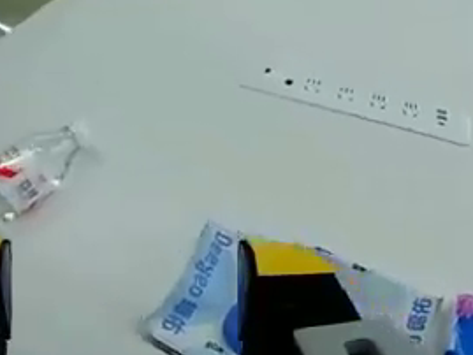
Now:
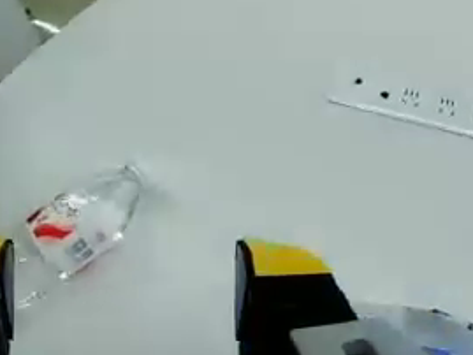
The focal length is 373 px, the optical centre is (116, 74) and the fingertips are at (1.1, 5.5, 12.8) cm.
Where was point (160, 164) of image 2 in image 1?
[97, 128]
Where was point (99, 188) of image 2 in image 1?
[42, 143]
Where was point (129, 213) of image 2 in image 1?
[66, 164]
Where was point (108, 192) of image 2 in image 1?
[49, 146]
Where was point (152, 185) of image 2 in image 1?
[88, 144]
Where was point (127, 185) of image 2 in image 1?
[66, 142]
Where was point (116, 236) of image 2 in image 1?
[55, 182]
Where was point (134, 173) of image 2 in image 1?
[73, 133]
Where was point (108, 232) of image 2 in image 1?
[48, 177]
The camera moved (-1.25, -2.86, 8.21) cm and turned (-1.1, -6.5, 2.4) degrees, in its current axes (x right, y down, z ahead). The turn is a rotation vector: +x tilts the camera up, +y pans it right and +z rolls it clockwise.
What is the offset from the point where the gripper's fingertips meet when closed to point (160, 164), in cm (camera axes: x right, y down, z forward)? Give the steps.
In image 1: (97, 128)
Lens distortion: small
With the camera's turn undone = (97, 128) rotated by (1.1, 6.5, -2.4) degrees = (141, 121)
Parallax in y = 121 - 164 = -43 px
Pixels from centre = 121 - 74 = 47 px
Depth = (focal length * move down - pixels from centre * move ahead) / parallax = (373 * (-2.86) - 47 * 8.21) / (-43) = (-1066.78 - 385.87) / (-43) = -1452.65 / (-43) = 33.8 cm
Right of the camera: about 4.1 cm
Down from the camera: about 8.4 cm
From the fingertips = (right, down, depth) - fingertips = (4.1, 8.4, 33.8) - (1.1, 5.5, 12.8) = (3.0, 2.9, 21.0) cm
Between the fingers? no
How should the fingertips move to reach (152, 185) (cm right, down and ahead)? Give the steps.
In image 1: (88, 144)
Lens distortion: small
With the camera's turn undone = (88, 144) rotated by (1.1, 6.5, -2.4) degrees = (133, 137)
Parallax in y = 137 - 185 = -48 px
Pixels from centre = 137 - 74 = 63 px
Depth = (focal length * move down - pixels from centre * move ahead) / parallax = (373 * (-2.86) - 63 * 8.21) / (-48) = (-1066.78 - 517.23) / (-48) = -1584.01 / (-48) = 33.0 cm
Right of the camera: about 3.3 cm
Down from the camera: about 10.2 cm
From the fingertips = (right, down, depth) - fingertips = (3.3, 10.2, 33.0) - (1.1, 5.5, 12.8) = (2.2, 4.7, 20.2) cm
Between the fingers? no
